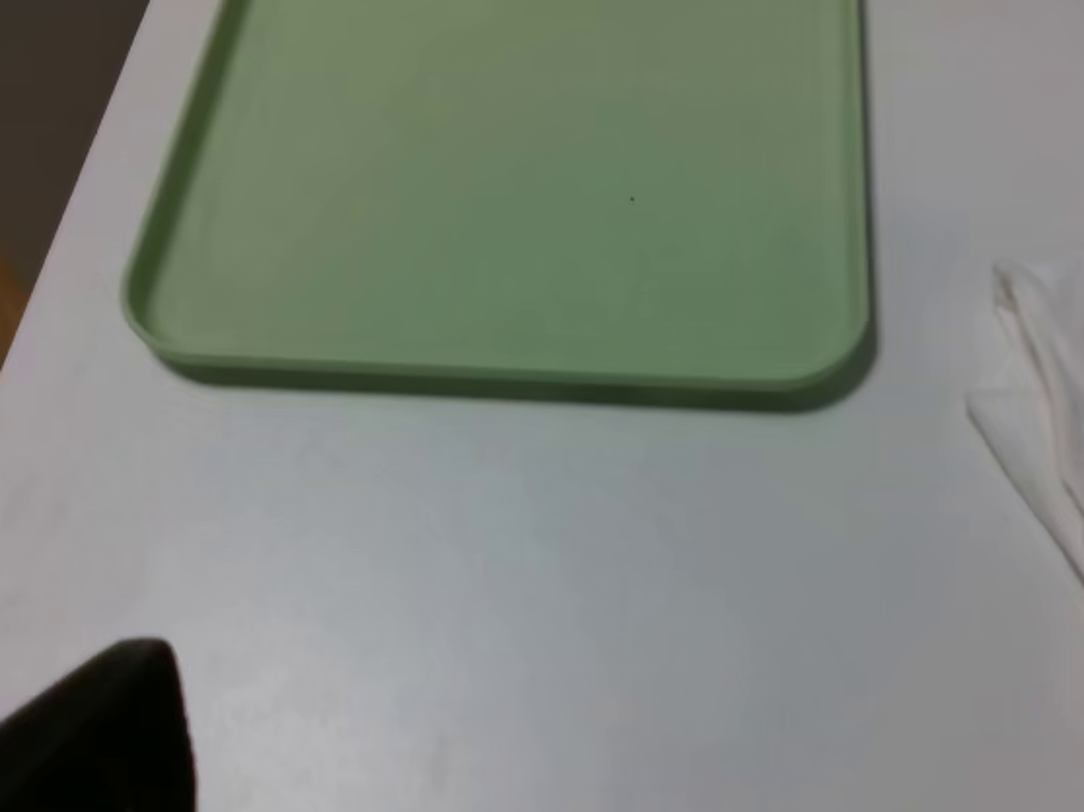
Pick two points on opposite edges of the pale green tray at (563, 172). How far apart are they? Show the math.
Physical size ≈ 25.7 cm
Edge pixels: (164, 176), (865, 176)
Size in the image = 865 - 164 = 701 px
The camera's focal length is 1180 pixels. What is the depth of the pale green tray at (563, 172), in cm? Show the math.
Distance from the camera = focal length × physical size / size in the image = 1180 × 25.7 / 701 = 43.3 cm
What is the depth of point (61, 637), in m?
0.342
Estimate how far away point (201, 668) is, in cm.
33.3
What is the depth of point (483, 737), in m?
0.317
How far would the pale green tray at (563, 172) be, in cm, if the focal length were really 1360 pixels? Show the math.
Distance from the camera = focal length × physical size / size in the image = 1360 × 25.7 / 701 = 49.9 cm
